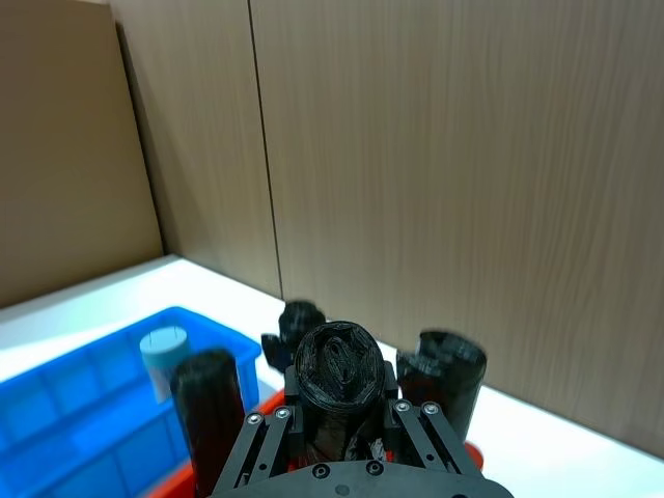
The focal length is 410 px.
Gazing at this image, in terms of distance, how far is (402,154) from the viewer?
1.474ft

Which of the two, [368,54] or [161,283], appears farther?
[161,283]

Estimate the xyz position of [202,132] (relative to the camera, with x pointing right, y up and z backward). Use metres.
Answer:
(-0.220, 0.202, -0.702)

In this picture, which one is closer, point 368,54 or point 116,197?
point 368,54

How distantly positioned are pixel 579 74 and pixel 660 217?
12.6cm

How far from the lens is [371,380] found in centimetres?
14.2

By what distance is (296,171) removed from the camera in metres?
0.574

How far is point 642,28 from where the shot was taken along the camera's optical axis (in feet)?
0.933

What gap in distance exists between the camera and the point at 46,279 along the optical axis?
779 millimetres

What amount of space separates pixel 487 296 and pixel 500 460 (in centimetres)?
15.5

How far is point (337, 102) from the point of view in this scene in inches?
19.31

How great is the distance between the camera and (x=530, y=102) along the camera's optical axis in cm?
34.6

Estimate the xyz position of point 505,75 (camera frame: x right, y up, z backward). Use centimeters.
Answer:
(15.3, 15.2, -35.4)

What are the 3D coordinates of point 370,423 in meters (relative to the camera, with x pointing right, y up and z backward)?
(0.014, -0.060, -0.140)

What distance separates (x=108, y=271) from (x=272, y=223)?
1.456ft

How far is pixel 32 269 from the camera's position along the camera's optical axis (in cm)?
75.9

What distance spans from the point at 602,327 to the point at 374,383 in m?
0.314

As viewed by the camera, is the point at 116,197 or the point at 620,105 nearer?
the point at 620,105

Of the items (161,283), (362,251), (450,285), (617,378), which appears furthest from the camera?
(161,283)

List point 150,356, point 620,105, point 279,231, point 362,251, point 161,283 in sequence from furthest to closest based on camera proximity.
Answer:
point 161,283 > point 279,231 > point 362,251 > point 150,356 > point 620,105

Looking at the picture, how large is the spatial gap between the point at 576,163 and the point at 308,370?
30.7 cm

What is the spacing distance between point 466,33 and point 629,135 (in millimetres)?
162

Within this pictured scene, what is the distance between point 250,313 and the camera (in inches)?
25.78
